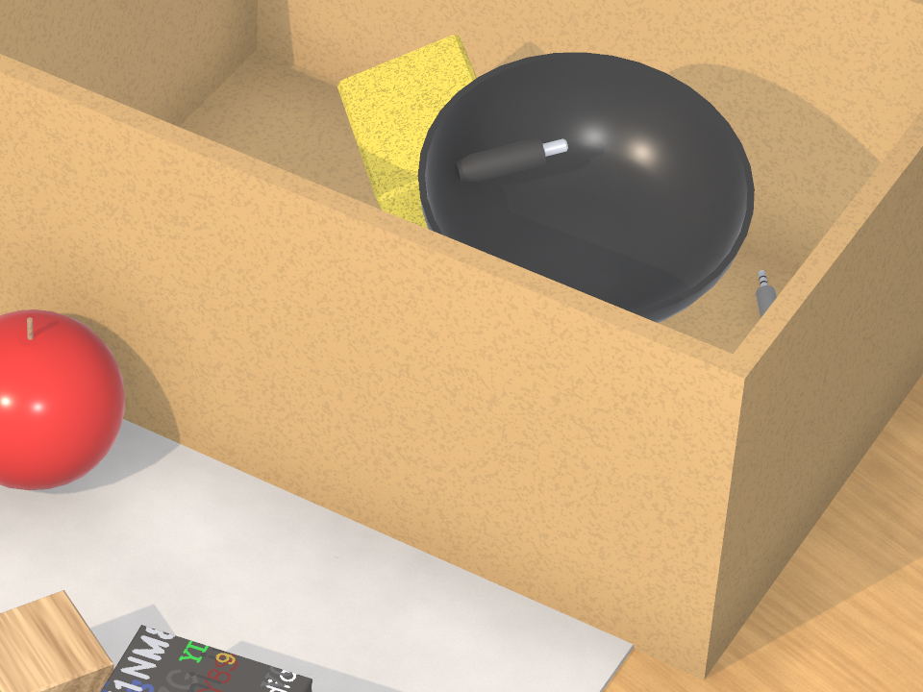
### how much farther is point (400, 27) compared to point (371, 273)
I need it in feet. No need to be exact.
around 1ft

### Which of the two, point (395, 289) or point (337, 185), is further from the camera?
point (337, 185)

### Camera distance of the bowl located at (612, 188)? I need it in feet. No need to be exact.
around 5ft

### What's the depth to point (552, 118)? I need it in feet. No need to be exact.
around 5ft

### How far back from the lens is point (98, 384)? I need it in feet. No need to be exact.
around 5ft

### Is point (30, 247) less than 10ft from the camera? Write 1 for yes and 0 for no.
1

